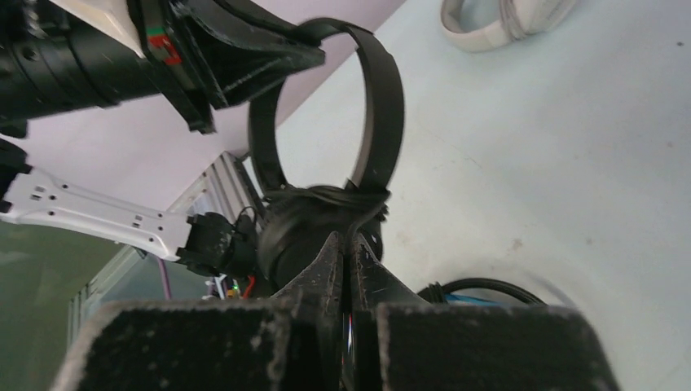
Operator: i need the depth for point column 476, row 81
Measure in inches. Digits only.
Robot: 20.9
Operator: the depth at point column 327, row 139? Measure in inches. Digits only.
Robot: 25.6
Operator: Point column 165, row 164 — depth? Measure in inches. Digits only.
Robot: 30.1
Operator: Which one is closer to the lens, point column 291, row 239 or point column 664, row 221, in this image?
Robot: point column 291, row 239
